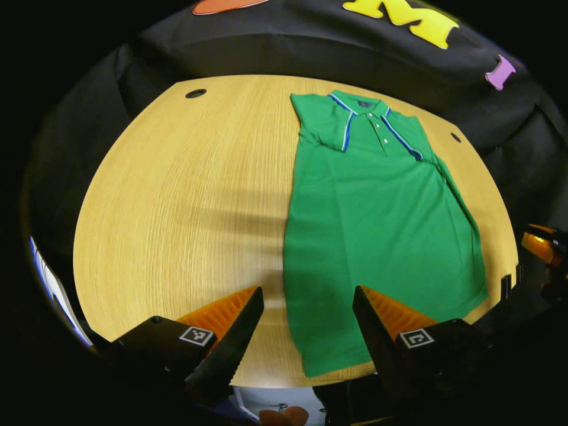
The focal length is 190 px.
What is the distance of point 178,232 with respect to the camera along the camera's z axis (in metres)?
0.19

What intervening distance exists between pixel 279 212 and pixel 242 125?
193mm

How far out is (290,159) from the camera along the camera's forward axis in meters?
0.26

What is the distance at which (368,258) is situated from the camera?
0.19 metres

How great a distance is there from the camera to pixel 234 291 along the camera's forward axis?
171 millimetres

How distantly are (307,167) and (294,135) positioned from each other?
3.28 inches

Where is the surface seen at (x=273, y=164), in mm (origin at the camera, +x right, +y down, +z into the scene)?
(-16, -73, 248)

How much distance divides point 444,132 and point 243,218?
0.66 meters

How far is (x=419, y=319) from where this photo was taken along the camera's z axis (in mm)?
73

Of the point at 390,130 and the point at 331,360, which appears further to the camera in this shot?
the point at 390,130

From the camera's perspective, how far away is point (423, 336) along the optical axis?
0.05 meters

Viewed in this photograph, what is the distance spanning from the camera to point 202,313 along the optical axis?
98 mm

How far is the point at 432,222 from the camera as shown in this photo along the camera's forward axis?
22.1 cm

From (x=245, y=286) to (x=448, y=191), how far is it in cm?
37.9

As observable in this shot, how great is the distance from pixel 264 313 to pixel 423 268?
20.5 centimetres

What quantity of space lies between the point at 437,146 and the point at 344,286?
0.46 metres

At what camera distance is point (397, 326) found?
7.2 centimetres

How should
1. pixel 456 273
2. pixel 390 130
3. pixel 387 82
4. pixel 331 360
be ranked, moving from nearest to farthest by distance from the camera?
pixel 331 360
pixel 456 273
pixel 390 130
pixel 387 82

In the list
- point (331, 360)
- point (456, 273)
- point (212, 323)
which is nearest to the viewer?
point (212, 323)

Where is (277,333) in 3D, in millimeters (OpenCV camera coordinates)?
(-12, 136, 154)

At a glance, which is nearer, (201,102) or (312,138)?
(312,138)

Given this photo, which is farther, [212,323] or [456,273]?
[456,273]

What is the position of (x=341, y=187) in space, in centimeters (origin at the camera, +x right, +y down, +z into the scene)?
(7.3, -3.8, 23.4)
